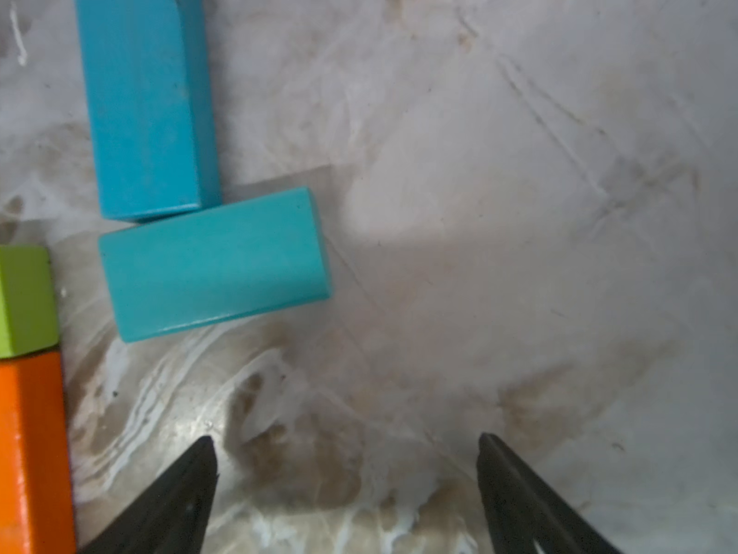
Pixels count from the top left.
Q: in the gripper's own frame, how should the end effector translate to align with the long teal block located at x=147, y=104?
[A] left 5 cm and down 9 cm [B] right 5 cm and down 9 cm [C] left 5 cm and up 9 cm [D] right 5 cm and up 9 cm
[C] left 5 cm and up 9 cm
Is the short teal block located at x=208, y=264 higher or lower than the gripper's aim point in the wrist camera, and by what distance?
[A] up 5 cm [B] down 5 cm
[A] up 5 cm
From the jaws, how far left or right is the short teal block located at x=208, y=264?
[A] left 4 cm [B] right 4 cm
[A] left 4 cm
